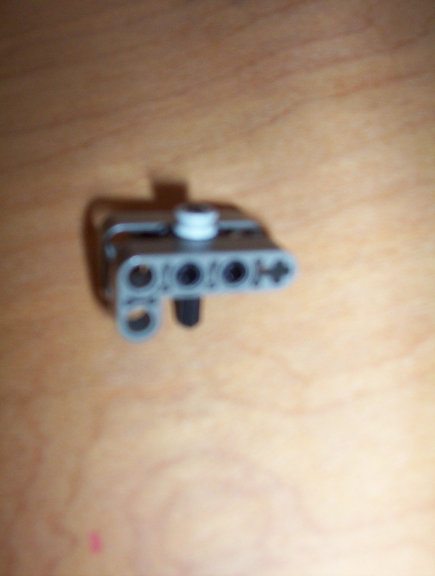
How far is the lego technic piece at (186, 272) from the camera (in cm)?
13.3
